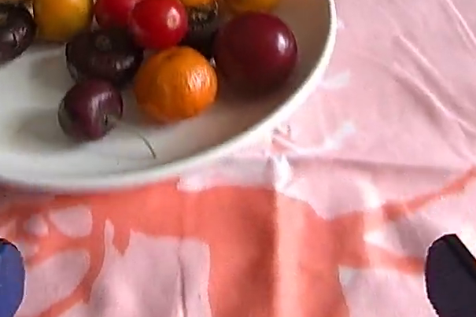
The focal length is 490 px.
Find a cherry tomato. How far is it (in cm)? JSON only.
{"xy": [157, 21], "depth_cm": 23.4}
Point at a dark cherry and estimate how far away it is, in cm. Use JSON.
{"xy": [0, 31], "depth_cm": 24.1}
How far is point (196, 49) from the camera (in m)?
0.246
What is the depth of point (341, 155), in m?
0.228
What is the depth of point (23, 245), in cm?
18.9
